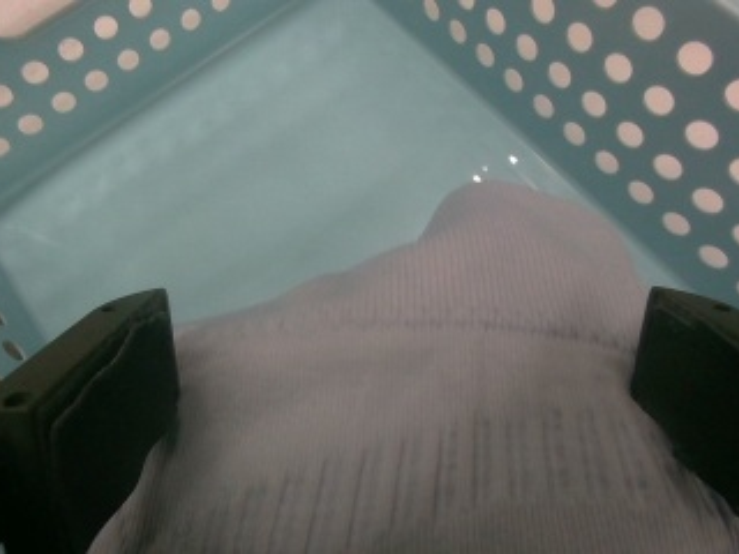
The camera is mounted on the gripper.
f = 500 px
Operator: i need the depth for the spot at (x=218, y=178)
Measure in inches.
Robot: 7.8 inches
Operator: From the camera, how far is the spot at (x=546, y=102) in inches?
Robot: 7.0 inches
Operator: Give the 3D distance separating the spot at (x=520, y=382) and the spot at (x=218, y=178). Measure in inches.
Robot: 5.9 inches
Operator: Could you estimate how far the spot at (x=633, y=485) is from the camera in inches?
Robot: 3.3 inches
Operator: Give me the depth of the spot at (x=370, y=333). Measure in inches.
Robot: 3.6 inches
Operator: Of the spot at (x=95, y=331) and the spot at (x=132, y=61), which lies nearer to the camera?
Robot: the spot at (x=95, y=331)
